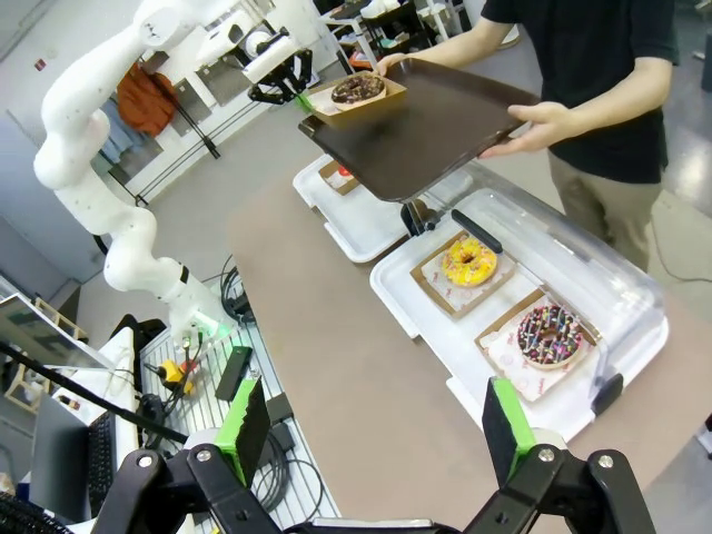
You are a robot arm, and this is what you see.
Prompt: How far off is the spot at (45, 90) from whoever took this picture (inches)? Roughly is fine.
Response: Roughly 107 in.

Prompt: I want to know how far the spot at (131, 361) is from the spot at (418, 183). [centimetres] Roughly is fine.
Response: Looks like 110 cm.

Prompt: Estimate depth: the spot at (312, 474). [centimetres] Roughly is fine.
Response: Somewhere near 74 cm.

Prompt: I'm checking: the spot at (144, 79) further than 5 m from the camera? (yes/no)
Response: No.

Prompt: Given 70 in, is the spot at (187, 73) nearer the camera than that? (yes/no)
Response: No.

